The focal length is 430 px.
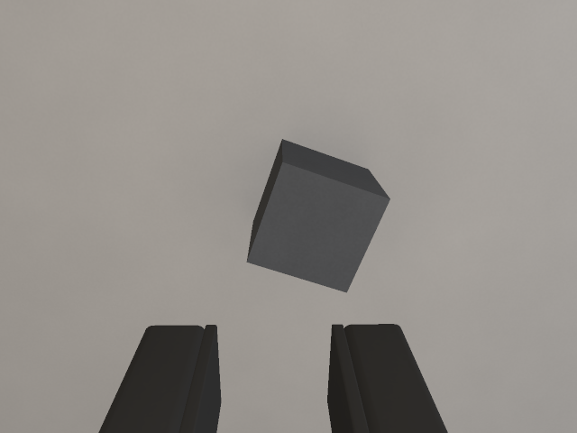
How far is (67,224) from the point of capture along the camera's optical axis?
0.145m

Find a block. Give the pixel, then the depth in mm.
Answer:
[315, 216], 114 mm

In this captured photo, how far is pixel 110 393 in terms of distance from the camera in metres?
0.172

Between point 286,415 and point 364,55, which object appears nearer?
point 364,55

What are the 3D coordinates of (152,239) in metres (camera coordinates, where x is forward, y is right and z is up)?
(0.148, -0.047, -0.008)

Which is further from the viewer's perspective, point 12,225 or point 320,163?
point 12,225

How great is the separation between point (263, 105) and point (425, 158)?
5.5 cm

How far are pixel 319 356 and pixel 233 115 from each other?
0.320 feet

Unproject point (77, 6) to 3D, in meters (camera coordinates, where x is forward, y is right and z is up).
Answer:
(0.121, -0.060, 0.059)

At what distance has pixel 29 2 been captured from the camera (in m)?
0.121

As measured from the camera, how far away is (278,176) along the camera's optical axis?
0.359 feet

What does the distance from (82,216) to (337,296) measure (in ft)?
0.307

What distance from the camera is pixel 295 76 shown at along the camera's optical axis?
12.9 cm

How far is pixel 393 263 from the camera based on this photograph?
153 mm

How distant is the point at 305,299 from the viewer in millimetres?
158

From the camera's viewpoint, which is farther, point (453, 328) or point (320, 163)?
point (453, 328)

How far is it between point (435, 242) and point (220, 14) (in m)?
0.101

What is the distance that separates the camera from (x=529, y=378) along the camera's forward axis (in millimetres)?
173
